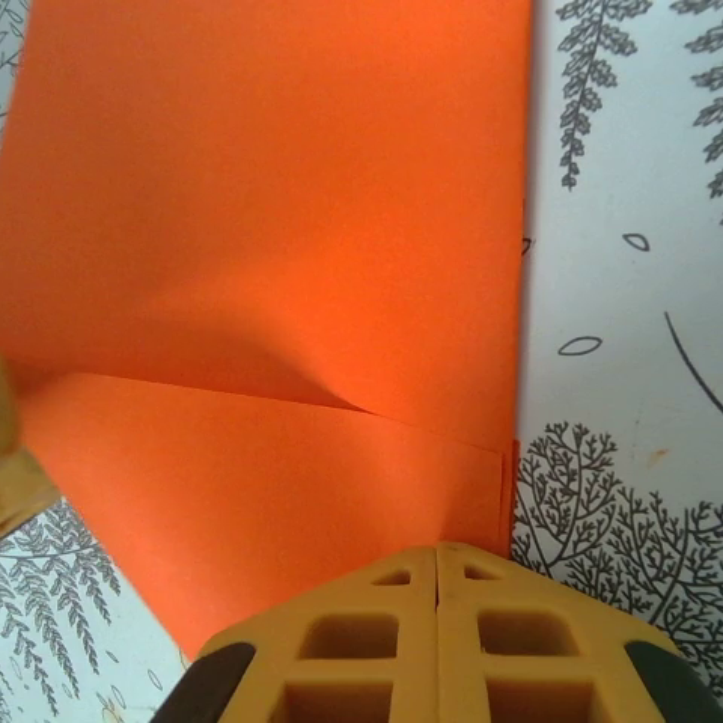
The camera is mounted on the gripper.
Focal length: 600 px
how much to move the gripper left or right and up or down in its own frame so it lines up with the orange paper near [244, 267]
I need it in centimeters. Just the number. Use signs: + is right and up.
[-3.3, 4.1]

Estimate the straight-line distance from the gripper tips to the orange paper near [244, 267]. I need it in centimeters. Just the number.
6.1

